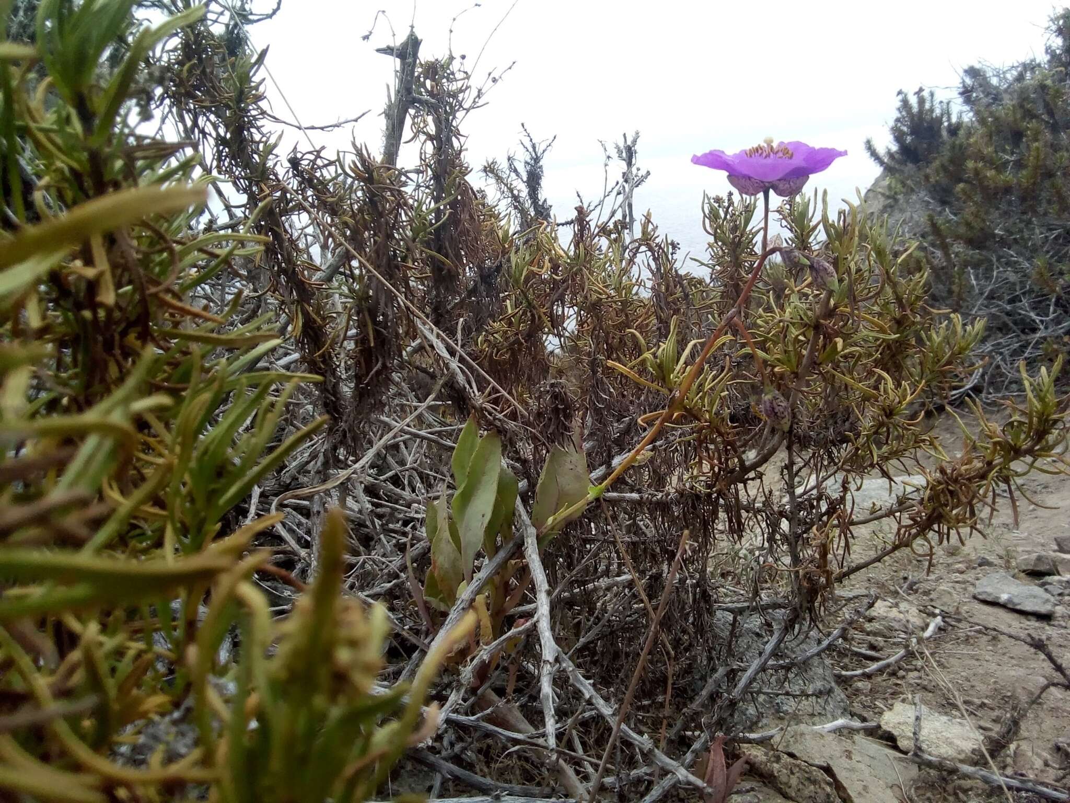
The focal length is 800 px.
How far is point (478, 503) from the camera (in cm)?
21.2
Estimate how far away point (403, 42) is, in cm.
35.4
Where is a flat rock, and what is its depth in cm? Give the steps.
Pixel: (932, 732)
Opposite edges: (882, 717), (979, 746)
Size in the image = √((979 − 882)² + (746 − 717)²) = 101 px
True size ≈ 3.8 cm
Distance from the camera = focal length × true size ÷ size in the image = 800 × 3.8 ÷ 101 = 30.1 cm
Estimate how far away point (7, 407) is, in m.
0.081
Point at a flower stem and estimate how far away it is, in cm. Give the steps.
Pixel: (765, 220)
Opposite edges: (763, 253), (766, 187)
Size in the image = √((766 − 763)² + (253 − 187)²) = 66 px
True size ≈ 1.9 cm
Distance from the camera = focal length × true size ÷ size in the image = 800 × 1.9 ÷ 66 = 23.0 cm
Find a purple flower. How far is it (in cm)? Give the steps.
Pixel: (770, 166)
Opposite edges: (694, 163), (846, 154)
Size in the image = √((846 − 694)² + (163 − 154)²) = 152 px
True size ≈ 4.6 cm
Distance from the camera = focal length × true size ÷ size in the image = 800 × 4.6 ÷ 152 = 24.2 cm
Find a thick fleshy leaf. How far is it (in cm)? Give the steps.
Pixel: (477, 498)
Opposite edges: (464, 577), (491, 433)
Size in the image = √((491 − 464)² + (577 − 433)²) = 147 px
True size ≈ 3.9 cm
Distance from the camera = focal length × true size ÷ size in the image = 800 × 3.9 ÷ 147 = 21.2 cm
